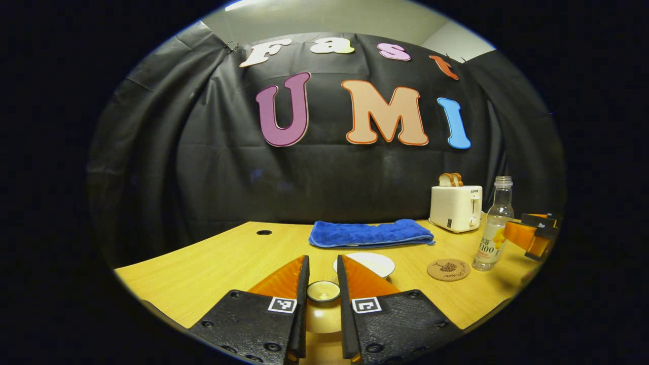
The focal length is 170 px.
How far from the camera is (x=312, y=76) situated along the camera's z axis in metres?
0.55

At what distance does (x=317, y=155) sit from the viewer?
1.893ft

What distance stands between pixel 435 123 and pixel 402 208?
433mm

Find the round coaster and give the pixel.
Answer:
(448,269)

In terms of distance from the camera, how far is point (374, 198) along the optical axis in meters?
0.57

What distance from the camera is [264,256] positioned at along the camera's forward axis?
322 millimetres

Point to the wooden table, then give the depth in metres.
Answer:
(213, 263), 0.241 metres

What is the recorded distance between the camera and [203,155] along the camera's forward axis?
1.787 feet

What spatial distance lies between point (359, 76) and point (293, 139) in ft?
1.42

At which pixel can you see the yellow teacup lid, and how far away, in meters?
(323,292), 0.095 meters

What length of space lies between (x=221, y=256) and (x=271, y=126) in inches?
21.01

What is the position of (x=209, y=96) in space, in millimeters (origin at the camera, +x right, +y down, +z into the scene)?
(-557, -498, 522)

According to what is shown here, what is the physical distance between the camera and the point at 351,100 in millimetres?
542

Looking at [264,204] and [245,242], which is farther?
[264,204]

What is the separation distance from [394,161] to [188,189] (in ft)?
2.77

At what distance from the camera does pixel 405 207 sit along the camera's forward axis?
1.844 ft

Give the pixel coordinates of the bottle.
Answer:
(494, 228)

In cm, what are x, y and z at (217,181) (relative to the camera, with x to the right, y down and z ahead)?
(-45.4, -2.6, 58.3)

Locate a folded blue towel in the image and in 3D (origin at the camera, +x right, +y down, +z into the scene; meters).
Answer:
[370,233], at (0.113, 0.131, 0.368)

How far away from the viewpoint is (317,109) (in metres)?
0.56

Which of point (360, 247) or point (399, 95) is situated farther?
point (399, 95)

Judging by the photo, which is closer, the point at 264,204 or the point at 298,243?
the point at 298,243
